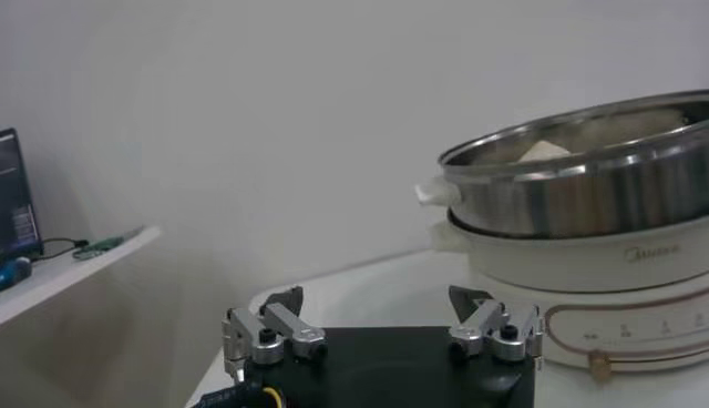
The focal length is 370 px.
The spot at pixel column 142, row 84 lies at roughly 69.5 cm from the camera.
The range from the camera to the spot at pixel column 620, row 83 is 68.0 cm.
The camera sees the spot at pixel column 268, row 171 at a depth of 73.6 cm.
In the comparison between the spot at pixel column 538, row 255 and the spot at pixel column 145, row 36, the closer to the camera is the spot at pixel column 538, row 255.
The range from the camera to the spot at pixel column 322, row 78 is 68.9 cm.
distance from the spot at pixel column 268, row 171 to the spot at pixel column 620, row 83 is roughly 69.8 cm
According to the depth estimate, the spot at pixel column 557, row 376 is 35.4 cm from the camera.
